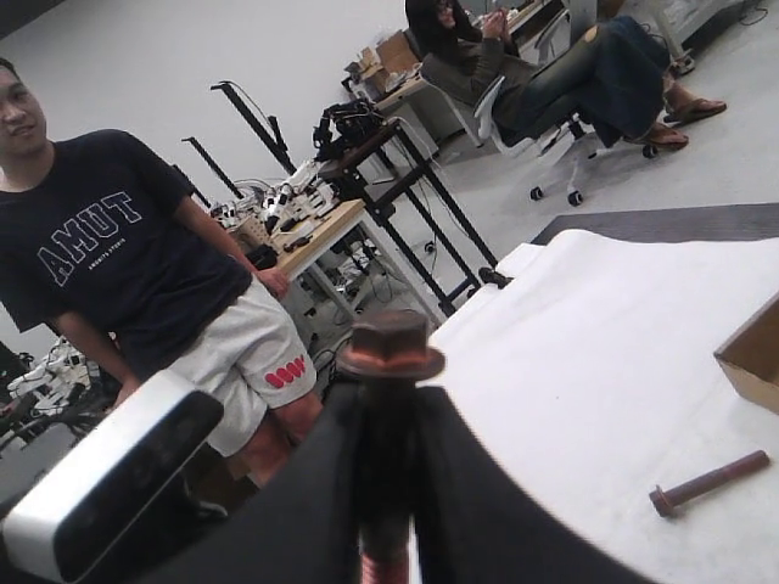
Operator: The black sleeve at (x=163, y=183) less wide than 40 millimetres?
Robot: No
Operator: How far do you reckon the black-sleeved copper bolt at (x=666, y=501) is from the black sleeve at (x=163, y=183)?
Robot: 142 centimetres
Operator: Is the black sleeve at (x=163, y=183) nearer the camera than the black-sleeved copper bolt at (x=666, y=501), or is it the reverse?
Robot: The black-sleeved copper bolt
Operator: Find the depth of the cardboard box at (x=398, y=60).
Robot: 442 centimetres
